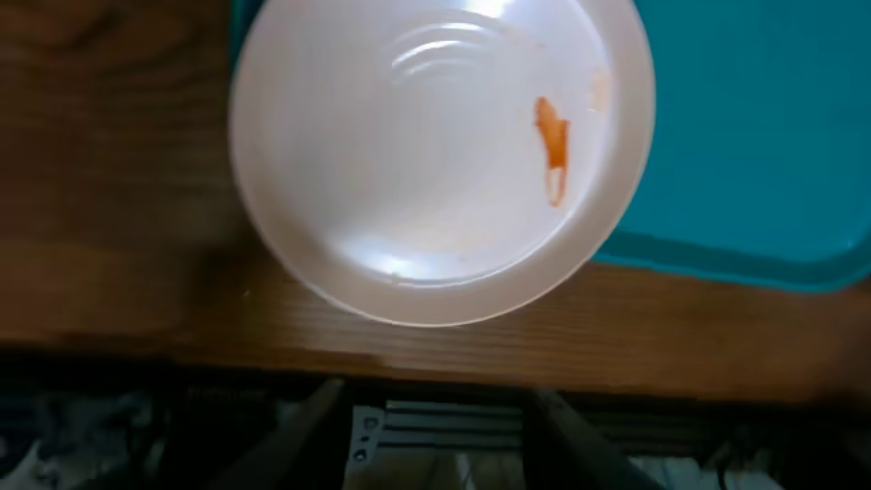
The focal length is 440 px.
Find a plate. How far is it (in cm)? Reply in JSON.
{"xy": [442, 117], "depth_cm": 20.7}
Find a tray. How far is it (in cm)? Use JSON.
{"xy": [749, 215], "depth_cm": 27.6}
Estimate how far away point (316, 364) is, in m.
0.285
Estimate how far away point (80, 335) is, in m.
0.246
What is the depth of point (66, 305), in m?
0.235
